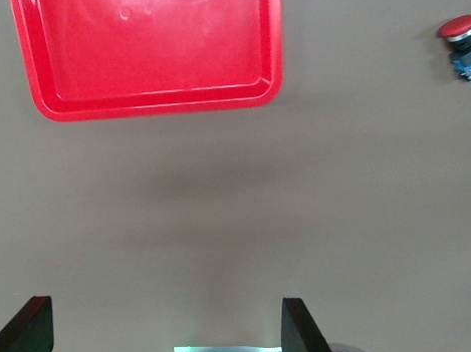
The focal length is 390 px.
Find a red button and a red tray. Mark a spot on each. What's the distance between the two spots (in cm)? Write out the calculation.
Red button: pixel (468, 50), depth ≈ 48.3 cm
Red tray: pixel (140, 15), depth ≈ 50.8 cm
Gap across the image ≈ 41.7 cm
Depth gap = 50.8 − 48.3 = 2.5 cm
Total distance = √(gap across the image² + depth gap²) = √(41.7² + 2.5²) = 41.8 cm
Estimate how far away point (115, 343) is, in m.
0.716
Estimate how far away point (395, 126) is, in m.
0.541
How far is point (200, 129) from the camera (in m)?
0.559
